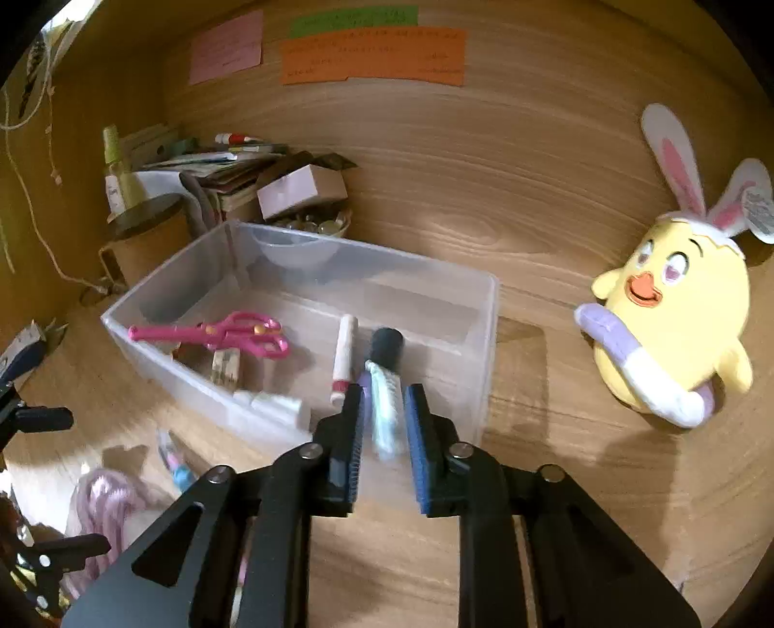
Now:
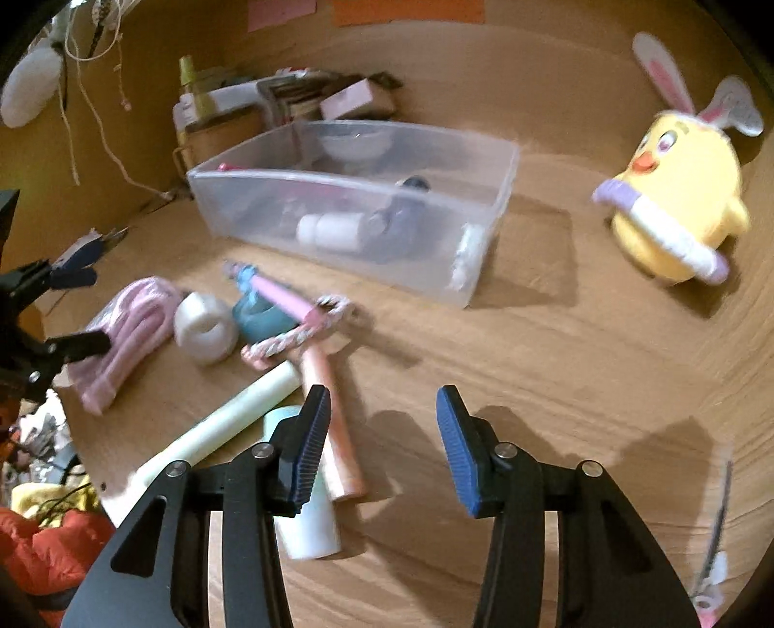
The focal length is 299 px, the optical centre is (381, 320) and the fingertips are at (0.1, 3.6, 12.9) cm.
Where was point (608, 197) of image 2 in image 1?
[597, 337]
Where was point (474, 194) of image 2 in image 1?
[438, 325]
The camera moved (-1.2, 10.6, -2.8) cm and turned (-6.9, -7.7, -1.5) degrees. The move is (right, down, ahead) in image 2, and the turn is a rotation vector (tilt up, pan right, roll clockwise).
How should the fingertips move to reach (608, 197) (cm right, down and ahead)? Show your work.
Same point in image 1: (597, 337)
Lens distortion: too large to triangulate
Depth by eye ≈ 19.6 cm
Right of the camera ≈ 20.7 cm
Down from the camera ≈ -11.2 cm
From the fingertips = (right, down, depth) − fingertips = (20.7, -11.2, 19.6) − (0.1, 3.6, 12.9) = (20.6, -14.8, 6.7) cm
Is that point where the fingertips would close? no
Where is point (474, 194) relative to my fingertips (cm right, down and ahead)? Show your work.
Same point in image 1: (438, 325)
Lens distortion: too large to triangulate
Depth by eye ≈ 27.3 cm
Right of the camera ≈ 9.4 cm
Down from the camera ≈ -12.8 cm
From the fingertips = (right, down, depth) − fingertips = (9.4, -12.8, 27.3) − (0.1, 3.6, 12.9) = (9.3, -16.4, 14.4) cm
Is that point where the fingertips would close? no
